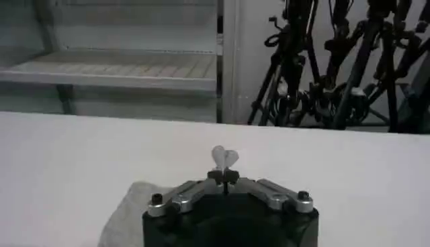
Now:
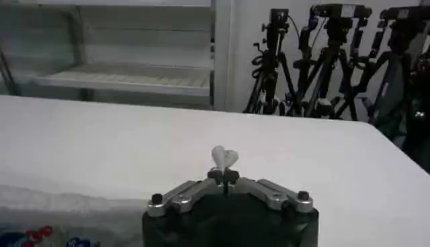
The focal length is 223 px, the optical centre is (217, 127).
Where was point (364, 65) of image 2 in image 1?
[407, 43]
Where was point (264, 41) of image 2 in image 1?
[283, 14]
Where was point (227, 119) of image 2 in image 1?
[257, 138]
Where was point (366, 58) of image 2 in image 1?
[411, 34]
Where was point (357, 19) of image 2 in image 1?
out of view
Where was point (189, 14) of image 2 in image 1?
out of view
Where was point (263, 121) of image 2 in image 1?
[315, 140]
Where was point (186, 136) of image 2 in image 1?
hidden
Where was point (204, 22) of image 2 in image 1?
out of view
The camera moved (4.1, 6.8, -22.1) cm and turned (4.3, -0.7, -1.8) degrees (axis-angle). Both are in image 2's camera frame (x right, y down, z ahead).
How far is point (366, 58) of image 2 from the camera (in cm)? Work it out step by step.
In image 1: (411, 34)
Lens distortion: small
Without the rotation = (411, 34) rotated by (-4.3, 0.7, 1.8) degrees = (413, 58)
Disparity in x = 413 − 366 = 47 px
Pixels from centre = 413 − 217 = 196 px
Depth = (focal length × move right − pixels from centre × move ahead) / disparity = (223 × 4.1 − 196 × (-22.1)) / 47 = (914.3 − (-4331.6)) / 47 = 5245.9 / 47 = 111.6 cm
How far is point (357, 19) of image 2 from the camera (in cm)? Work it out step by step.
In image 1: out of view, so can't triangulate
Estimated depth ≈ 101.2 cm
